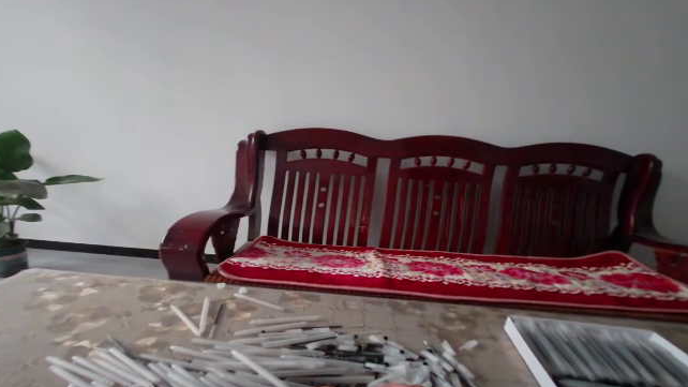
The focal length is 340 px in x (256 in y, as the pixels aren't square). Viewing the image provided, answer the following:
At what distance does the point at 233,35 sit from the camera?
151.6 cm

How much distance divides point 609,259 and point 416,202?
2.844ft

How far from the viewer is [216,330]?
1.751 ft

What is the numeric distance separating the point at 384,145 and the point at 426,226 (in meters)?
0.496

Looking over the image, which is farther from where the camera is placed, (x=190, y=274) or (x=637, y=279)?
(x=637, y=279)

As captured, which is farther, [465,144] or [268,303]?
[465,144]

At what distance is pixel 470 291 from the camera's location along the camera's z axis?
97.6 centimetres

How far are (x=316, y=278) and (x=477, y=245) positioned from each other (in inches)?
31.40

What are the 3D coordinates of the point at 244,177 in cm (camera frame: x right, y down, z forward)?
(-43.0, -8.8, 146.4)

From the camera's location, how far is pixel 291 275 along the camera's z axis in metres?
1.010

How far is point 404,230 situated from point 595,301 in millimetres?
724

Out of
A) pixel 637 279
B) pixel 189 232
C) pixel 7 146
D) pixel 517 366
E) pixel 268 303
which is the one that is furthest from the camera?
pixel 7 146

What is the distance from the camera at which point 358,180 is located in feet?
4.877

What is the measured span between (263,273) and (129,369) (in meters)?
0.606

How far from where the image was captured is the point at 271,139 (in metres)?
1.497

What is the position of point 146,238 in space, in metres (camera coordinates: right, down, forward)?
(-1.023, 0.313, 1.706)

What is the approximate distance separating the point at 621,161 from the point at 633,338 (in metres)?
1.211

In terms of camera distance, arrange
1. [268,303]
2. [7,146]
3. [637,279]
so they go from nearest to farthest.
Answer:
[268,303] < [637,279] < [7,146]

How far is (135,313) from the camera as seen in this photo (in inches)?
22.63

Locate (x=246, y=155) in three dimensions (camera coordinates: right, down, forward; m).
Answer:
(-0.412, -0.210, 1.444)

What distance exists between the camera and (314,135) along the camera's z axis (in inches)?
59.02

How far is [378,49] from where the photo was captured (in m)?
1.542

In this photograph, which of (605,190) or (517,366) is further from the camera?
(605,190)
